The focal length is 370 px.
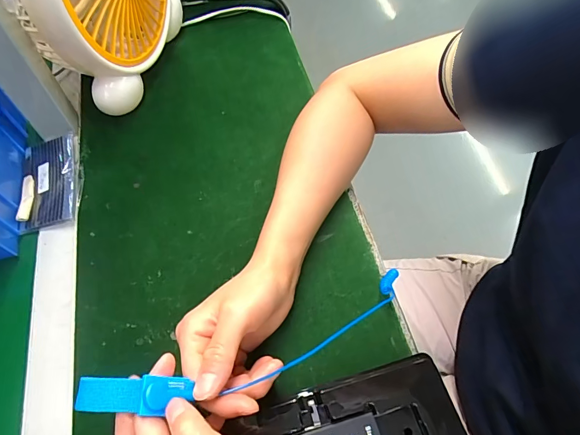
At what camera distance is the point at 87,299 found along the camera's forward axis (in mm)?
337

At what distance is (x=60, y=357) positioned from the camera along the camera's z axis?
31.0 centimetres

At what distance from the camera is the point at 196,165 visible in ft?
1.372

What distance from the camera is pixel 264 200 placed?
1.308 feet

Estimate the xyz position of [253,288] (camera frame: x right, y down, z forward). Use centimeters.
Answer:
(-2.8, 5.3, 27.2)

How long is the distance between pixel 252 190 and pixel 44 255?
0.225 meters

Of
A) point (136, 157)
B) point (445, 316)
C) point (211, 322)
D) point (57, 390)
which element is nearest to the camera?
point (211, 322)

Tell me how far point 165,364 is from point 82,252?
0.606 ft

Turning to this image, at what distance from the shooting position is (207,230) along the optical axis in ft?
1.248

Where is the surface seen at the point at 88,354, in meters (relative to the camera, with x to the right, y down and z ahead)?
(-0.181, 0.124, 0.316)

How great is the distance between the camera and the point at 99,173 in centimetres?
40.8

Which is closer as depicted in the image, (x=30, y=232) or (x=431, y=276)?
(x=30, y=232)

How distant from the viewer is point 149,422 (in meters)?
0.215

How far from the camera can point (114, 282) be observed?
34.9cm

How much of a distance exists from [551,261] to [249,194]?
10.47 inches

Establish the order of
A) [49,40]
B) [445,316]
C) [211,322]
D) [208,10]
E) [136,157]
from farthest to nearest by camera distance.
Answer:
[208,10] → [445,316] → [136,157] → [49,40] → [211,322]

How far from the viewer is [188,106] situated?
18.05 inches

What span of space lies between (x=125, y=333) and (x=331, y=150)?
0.849ft

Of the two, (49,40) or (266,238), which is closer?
(266,238)

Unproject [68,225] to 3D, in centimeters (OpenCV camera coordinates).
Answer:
(-23.3, 0.9, 36.6)

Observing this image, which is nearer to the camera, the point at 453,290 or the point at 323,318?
the point at 323,318

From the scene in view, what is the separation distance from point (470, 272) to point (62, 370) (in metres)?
0.487

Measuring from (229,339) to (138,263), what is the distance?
16.5 cm
